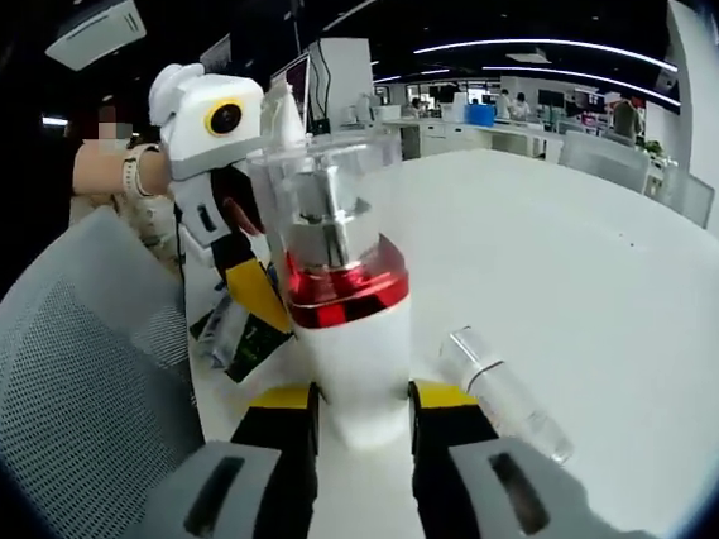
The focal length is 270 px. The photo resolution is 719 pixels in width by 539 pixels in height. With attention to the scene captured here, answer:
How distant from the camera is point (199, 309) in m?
0.28

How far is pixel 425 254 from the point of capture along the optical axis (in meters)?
0.32

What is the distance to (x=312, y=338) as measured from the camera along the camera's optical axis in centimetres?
8.2

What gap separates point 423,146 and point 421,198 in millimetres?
2783

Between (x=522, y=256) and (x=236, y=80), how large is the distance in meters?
0.34

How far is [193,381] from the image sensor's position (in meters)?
0.19

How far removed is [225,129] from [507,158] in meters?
0.95

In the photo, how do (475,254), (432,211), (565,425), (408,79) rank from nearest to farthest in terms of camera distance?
1. (565,425)
2. (475,254)
3. (432,211)
4. (408,79)

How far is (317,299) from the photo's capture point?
7.6cm

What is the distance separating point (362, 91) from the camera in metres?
3.72

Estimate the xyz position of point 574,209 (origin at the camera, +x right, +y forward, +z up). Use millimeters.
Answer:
(427, 393, 118)

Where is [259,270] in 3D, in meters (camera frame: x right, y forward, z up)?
(-0.056, 0.143, -0.001)

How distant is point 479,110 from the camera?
2250 millimetres

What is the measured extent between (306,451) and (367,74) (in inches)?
194.28

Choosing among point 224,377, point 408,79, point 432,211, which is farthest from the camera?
point 408,79

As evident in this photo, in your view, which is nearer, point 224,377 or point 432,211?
point 224,377

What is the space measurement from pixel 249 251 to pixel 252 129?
0.293ft

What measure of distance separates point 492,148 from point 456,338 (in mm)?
2935

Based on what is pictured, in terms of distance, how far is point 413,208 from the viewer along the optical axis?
0.45 metres

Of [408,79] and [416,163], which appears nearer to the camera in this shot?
[416,163]

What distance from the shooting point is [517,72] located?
12.633ft

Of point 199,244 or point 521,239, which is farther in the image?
point 521,239

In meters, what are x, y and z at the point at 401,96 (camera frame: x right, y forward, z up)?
(0.897, 4.918, 3.790)
